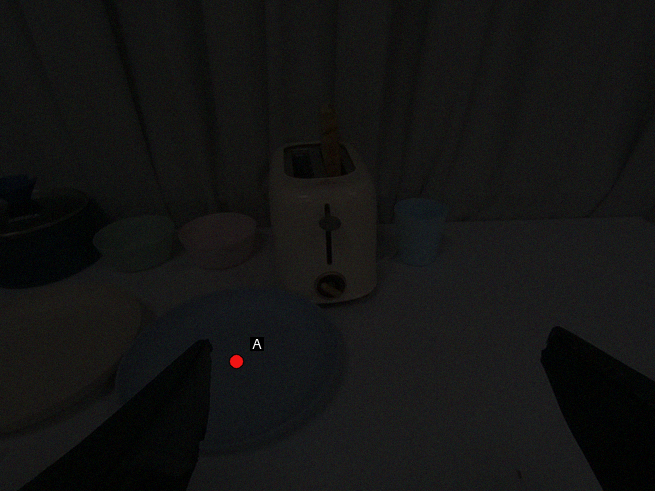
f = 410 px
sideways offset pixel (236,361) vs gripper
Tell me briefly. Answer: Looks like 0.108 m to the left.
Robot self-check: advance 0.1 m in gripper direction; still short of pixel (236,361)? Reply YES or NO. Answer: YES
